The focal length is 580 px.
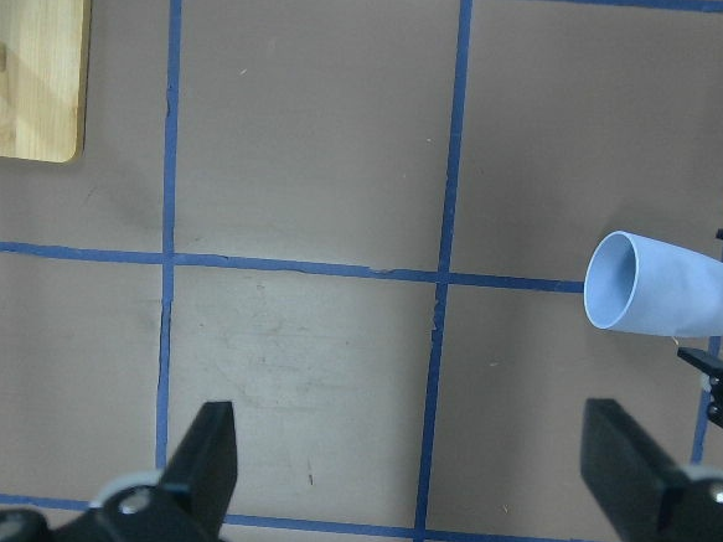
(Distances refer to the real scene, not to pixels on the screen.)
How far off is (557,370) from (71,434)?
17.14 inches

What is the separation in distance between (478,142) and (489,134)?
0.036 ft

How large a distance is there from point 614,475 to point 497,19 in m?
0.434

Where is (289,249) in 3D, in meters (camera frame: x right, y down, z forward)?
(-0.062, -0.018, 0.498)

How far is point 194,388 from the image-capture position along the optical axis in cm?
51.3

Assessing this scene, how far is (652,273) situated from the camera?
1.381 feet

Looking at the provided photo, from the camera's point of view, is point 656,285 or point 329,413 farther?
point 329,413

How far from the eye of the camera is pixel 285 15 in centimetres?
47.9

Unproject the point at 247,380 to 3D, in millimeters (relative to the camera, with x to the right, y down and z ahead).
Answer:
(-100, 96, 511)

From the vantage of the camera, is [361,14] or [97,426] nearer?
[361,14]

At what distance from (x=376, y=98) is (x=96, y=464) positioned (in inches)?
16.04

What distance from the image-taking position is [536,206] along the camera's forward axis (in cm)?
48.9

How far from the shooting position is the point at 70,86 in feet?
1.577

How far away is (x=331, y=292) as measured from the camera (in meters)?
0.501

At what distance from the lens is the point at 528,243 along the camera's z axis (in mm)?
493

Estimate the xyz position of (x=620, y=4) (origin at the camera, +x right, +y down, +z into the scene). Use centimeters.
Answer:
(21.1, -21.7, 47.1)

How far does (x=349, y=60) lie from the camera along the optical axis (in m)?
0.481

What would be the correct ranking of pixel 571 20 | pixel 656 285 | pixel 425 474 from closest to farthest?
pixel 656 285, pixel 571 20, pixel 425 474

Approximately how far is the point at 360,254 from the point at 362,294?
3.4cm

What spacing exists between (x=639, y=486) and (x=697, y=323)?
0.379 meters

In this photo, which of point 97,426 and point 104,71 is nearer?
point 104,71

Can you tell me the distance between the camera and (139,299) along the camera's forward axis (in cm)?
50.6

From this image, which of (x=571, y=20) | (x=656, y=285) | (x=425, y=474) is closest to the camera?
(x=656, y=285)
